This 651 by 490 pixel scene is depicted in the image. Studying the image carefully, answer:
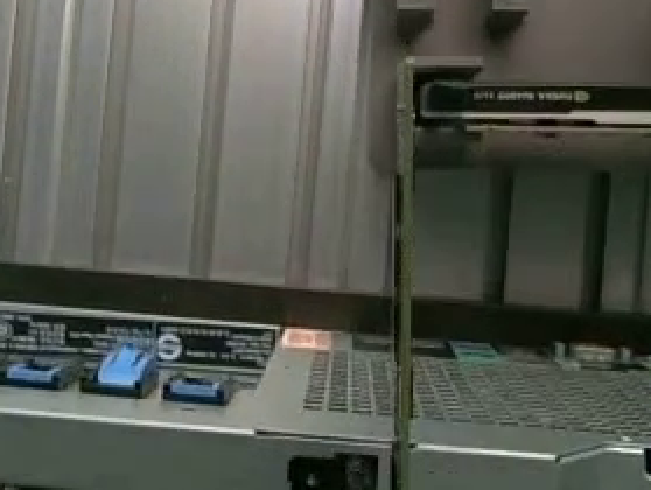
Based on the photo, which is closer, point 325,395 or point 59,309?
point 325,395

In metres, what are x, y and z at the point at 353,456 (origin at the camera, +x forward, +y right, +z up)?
(0.207, 0.006, -0.047)

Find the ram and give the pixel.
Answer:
(402, 292)

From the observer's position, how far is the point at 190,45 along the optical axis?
0.366 meters

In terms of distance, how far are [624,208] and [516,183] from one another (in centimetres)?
4.5

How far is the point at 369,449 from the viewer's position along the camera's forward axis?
0.680ft

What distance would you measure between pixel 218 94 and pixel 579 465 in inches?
8.47

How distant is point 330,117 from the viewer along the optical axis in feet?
1.202

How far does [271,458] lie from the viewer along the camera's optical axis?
207mm

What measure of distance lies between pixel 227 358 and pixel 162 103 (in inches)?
4.08

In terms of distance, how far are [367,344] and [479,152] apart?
0.092 meters

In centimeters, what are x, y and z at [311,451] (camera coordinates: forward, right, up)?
(20.7, -0.3, -4.5)

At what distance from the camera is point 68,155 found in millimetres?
369

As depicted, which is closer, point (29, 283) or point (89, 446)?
point (89, 446)

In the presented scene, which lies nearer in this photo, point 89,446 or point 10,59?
point 89,446

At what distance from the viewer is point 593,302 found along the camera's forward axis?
0.369 metres

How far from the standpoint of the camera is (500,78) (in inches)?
14.10

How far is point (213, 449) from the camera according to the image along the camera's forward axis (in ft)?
0.678
